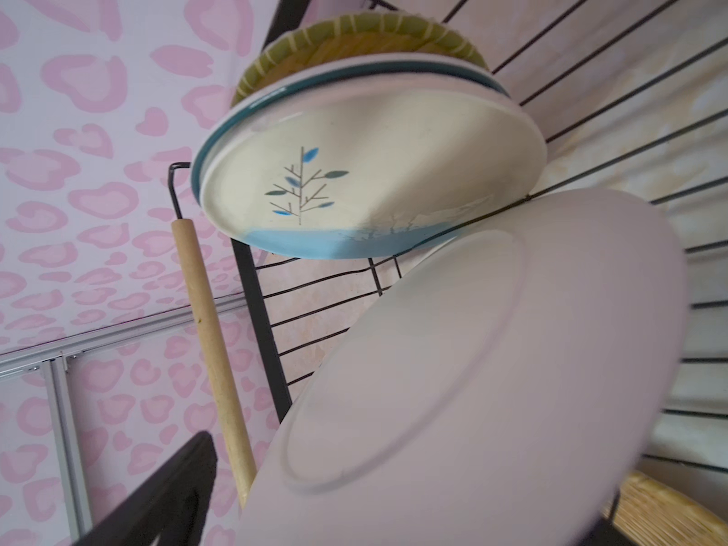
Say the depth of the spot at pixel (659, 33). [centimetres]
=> 16.6cm
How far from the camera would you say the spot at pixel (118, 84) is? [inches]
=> 11.2in
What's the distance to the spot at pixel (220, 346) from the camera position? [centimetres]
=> 25.6cm
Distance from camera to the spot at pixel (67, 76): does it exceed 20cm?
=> yes
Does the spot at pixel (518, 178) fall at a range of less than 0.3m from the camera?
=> yes
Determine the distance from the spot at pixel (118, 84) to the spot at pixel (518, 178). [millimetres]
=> 361mm
